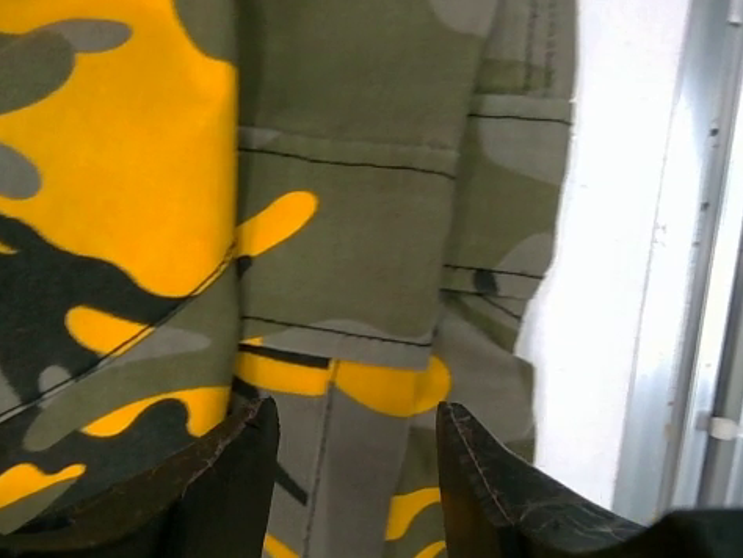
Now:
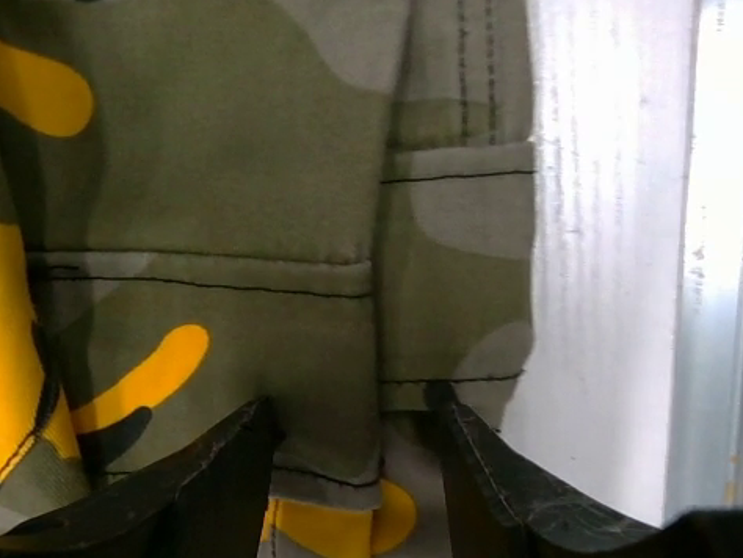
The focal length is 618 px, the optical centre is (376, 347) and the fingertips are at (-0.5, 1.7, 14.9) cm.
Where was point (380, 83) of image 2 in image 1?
[479, 30]
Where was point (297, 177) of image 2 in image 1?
[405, 88]
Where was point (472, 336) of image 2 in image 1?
[514, 238]
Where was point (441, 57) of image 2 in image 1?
[515, 29]
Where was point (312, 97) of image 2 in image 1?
[422, 35]
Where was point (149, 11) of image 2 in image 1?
out of view
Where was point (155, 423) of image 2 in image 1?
[255, 270]
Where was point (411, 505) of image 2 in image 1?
[447, 378]
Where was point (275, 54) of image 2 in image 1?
[395, 1]
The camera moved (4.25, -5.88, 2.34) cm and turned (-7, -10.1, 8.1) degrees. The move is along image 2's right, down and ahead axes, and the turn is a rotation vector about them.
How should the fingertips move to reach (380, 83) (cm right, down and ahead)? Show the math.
Match in image 1: (479, 30)
Lens distortion: small
Corrected for the turn = (479, 30) rotated by (7, 10.1, -8.1) degrees = (550, -110)
Disparity in y = -110 - 83 = -193 px
Pixels from centre = -110 - 347 = -457 px
Depth = (focal length * move down - pixels from centre * move ahead) / disparity = (618 * (-5.88) - (-457) * 2.34) / (-193) = (-3633.84 - (-1069.38)) / (-193) = -2564.46 / (-193) = 13.3 cm
Right of the camera = (x - centre x) * depth / focal length = (380 - 376) * 13.3 / 618 = 0.1 cm
Down from the camera = (y - centre y) * depth / focal length = (83 - 347) * 13.3 / 618 = -5.7 cm
From the fingertips = (right, down, depth) - fingertips = (0.1, -5.7, 13.3) - (-0.5, 1.7, 14.9) = (0.6, -7.4, -1.6) cm
Between the fingers? no
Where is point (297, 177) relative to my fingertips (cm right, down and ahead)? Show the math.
Match in image 1: (405, 88)
Lens distortion: small
Corrected for the turn = (405, 88) rotated by (7, 10.1, -8.1) degrees = (475, -22)
Disparity in y = -22 - 177 = -199 px
Pixels from centre = -22 - 347 = -369 px
Depth = (focal length * move down - pixels from centre * move ahead) / disparity = (618 * (-5.88) - (-369) * 2.34) / (-199) = (-3633.84 - (-863.46)) / (-199) = -2770.38 / (-199) = 13.9 cm
Right of the camera = (x - centre x) * depth / focal length = (297 - 376) * 13.9 / 618 = -1.8 cm
Down from the camera = (y - centre y) * depth / focal length = (177 - 347) * 13.9 / 618 = -3.8 cm
From the fingertips = (right, down, depth) - fingertips = (-1.8, -3.8, 13.9) - (-0.5, 1.7, 14.9) = (-1.3, -5.5, -1.0) cm
Between the fingers? no
